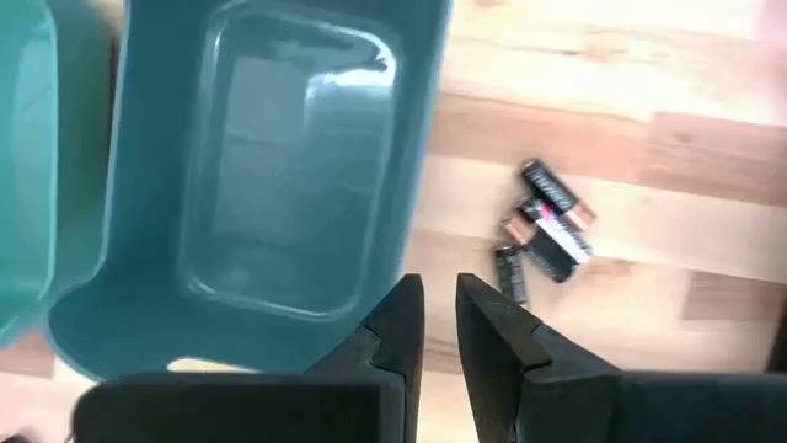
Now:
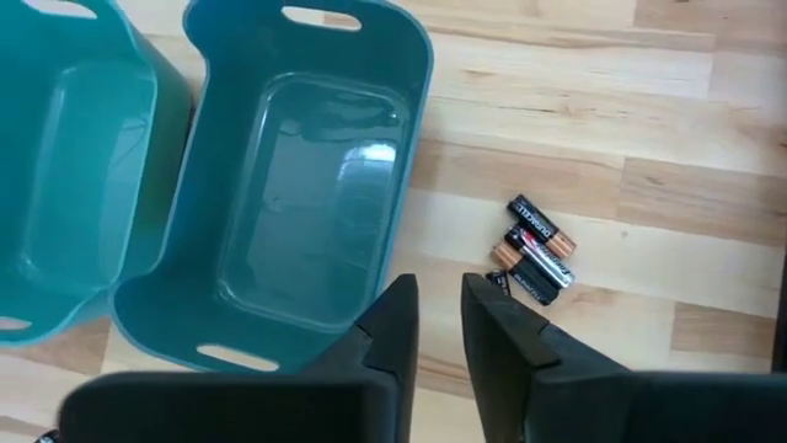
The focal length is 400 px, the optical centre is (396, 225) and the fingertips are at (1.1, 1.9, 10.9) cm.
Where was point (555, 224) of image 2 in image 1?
[573, 193]
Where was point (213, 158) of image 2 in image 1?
[153, 119]
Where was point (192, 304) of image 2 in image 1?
[155, 306]
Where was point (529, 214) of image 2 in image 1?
[545, 183]
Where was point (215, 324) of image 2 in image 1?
[188, 327]
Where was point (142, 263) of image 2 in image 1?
[78, 269]
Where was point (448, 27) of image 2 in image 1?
out of view
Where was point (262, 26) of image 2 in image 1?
out of view
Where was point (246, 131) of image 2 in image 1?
[193, 78]
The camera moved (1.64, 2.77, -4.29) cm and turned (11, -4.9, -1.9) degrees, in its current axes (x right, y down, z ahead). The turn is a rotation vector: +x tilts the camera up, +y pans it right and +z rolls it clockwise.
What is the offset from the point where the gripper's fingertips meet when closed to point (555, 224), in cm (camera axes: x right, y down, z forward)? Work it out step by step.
In image 1: (573, 193)
Lens distortion: small
With the camera's turn undone = (573, 193) rotated by (-11, 4.9, 1.9) degrees = (616, 277)
Shift in x = 616 - 555 = 61 px
Pixels from centre = 616 - 396 = 220 px
Depth = (focal length × move right - pixels from centre × move ahead) / shift = (400 × 1.64 - 220 × (-4.29)) / 61 = (656 - (-943.8)) / 61 = 1599.8 / 61 = 26.2 cm
Right of the camera = (x - centre x) × depth / focal length = (555 - 396) × 26.2 / 400 = 10.4 cm
Down from the camera = (y - centre y) × depth / focal length = (224 - 225) × 26.2 / 400 = -0.1 cm
From the fingertips = (right, down, depth) - fingertips = (10.4, -0.1, 26.2) - (1.1, 1.9, 10.9) = (9.3, -2.0, 15.3) cm
Is that point where the fingertips would close? no
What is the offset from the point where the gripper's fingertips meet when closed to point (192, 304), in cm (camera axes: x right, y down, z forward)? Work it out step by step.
In image 1: (155, 306)
Lens distortion: small
With the camera's turn undone = (155, 306) rotated by (-11, 4.9, 1.9) degrees = (184, 376)
Shift in y = 376 - 304 = 72 px
Pixels from centre = 376 - 225 = 151 px
Depth = (focal length × move down - pixels from centre × move ahead) / shift = (400 × 2.77 - 151 × (-4.29)) / 72 = (1108 - (-647.79)) / 72 = 1755.79 / 72 = 24.4 cm
Right of the camera = (x - centre x) × depth / focal length = (192 - 396) × 24.4 / 400 = -12.4 cm
Down from the camera = (y - centre y) × depth / focal length = (304 - 225) × 24.4 / 400 = 4.8 cm
From the fingertips = (right, down, depth) - fingertips = (-12.4, 4.8, 24.4) - (1.1, 1.9, 10.9) = (-13.5, 2.9, 13.5) cm
Is that point where the fingertips would close? no
